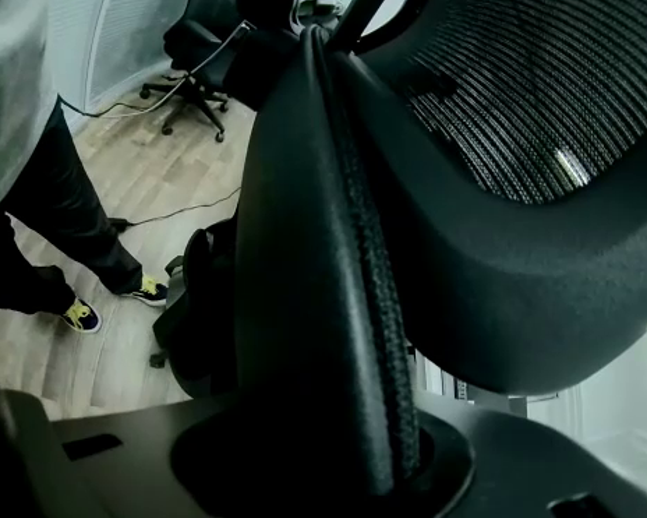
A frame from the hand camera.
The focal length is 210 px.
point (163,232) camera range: 93.5 cm
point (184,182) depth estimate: 108.8 cm
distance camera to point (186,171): 111.2 cm
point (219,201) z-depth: 121.2 cm
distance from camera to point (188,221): 104.5 cm
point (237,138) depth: 147.2 cm
